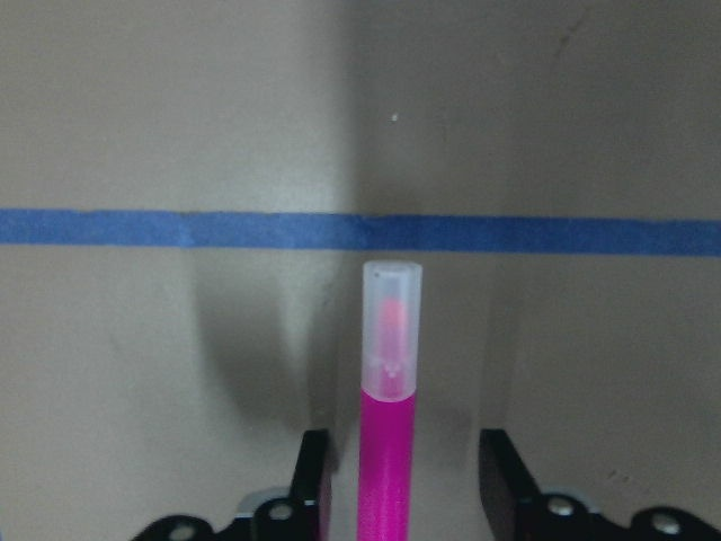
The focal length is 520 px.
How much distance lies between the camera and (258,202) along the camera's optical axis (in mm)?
142

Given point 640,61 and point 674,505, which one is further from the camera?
point 674,505

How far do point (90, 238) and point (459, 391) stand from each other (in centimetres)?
11.3

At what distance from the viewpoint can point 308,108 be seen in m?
0.136

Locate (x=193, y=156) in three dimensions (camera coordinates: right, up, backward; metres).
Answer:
(-0.045, 0.031, -0.139)

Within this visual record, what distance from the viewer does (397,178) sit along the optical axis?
140mm

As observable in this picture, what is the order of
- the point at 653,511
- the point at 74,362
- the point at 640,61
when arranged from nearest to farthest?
the point at 653,511
the point at 640,61
the point at 74,362

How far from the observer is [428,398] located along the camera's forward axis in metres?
0.155

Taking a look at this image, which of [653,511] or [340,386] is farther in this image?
[340,386]

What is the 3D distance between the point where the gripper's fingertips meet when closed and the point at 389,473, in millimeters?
12

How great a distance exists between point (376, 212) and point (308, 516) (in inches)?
3.02

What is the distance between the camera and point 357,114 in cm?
13.6

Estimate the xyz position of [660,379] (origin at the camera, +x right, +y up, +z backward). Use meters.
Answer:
(0.087, -0.031, -0.152)

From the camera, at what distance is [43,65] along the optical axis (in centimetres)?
13.4

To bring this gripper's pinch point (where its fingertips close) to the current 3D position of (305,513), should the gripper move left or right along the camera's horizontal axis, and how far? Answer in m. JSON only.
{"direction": "left", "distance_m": 0.025}

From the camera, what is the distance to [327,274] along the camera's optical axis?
5.76 inches

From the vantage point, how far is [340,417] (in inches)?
6.16

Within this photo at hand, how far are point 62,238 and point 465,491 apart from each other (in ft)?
0.459

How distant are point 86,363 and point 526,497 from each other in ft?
0.413

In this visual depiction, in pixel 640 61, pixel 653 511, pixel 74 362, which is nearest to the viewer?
pixel 653 511

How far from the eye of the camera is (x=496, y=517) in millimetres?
139

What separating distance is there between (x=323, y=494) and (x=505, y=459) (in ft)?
0.158

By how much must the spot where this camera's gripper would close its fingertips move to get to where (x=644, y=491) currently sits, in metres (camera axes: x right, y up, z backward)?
(0.075, -0.010, -0.001)

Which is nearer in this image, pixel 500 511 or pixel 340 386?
pixel 500 511

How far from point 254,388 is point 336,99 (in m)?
0.085

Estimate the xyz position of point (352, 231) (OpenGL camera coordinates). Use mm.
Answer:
(-3, 11, -143)
